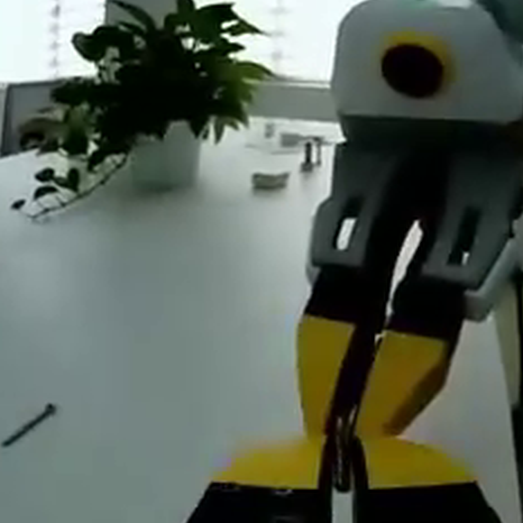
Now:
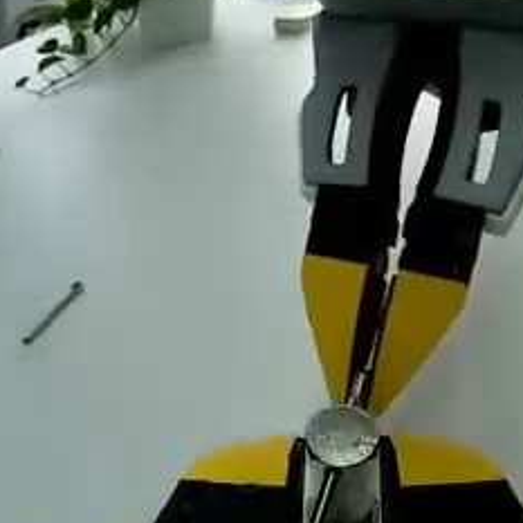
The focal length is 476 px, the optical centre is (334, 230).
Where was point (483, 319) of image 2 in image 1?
hidden
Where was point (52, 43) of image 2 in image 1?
[49, 173]
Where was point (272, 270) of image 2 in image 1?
[213, 413]
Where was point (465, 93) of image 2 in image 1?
moved
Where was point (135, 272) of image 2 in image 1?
[102, 400]
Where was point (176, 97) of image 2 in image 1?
[154, 244]
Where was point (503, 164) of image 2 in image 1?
moved
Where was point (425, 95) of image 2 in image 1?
hidden
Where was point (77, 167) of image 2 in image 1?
[61, 298]
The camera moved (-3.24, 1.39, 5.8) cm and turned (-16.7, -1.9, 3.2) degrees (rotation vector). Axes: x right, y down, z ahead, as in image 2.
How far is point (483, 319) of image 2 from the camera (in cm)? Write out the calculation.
Same point in image 1: hidden, so can't triangulate
Depth ≈ 23.6 cm
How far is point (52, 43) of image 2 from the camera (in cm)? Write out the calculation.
Same point in image 1: (49, 173)
Lens distortion: too large to triangulate
Depth ≈ 55.8 cm
